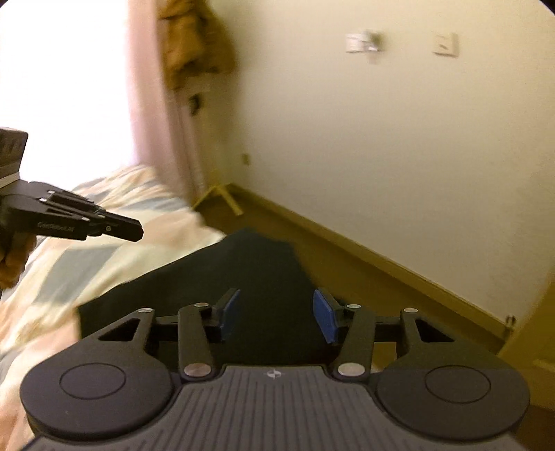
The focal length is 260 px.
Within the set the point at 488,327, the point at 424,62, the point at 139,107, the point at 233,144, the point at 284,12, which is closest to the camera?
the point at 424,62

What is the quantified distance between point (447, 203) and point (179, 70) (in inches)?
60.75

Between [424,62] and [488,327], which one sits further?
[488,327]

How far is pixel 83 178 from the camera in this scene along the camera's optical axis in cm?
130.8

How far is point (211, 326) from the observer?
8.9cm

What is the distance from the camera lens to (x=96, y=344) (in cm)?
5.7

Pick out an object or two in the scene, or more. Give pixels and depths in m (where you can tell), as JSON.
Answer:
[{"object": "garment", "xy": [250, 271]}, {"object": "curtain", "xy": [156, 103], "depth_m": 1.404}, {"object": "pale patterned cover", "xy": [103, 250], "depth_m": 0.351}]

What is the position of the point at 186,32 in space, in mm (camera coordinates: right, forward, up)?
(-505, 1058, 1130)

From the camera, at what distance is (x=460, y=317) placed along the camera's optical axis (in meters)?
0.84

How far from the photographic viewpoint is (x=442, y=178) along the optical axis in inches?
31.46

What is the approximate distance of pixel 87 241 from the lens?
1.187 feet

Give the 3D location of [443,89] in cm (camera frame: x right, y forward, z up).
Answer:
(56.2, 64.0, 48.8)

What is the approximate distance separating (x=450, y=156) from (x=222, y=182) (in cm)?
172.7

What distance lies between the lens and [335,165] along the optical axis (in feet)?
3.94

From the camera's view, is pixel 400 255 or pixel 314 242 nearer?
pixel 400 255

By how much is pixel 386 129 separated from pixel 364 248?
59.5 cm

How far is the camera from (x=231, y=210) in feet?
6.04

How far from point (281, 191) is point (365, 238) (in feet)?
2.11
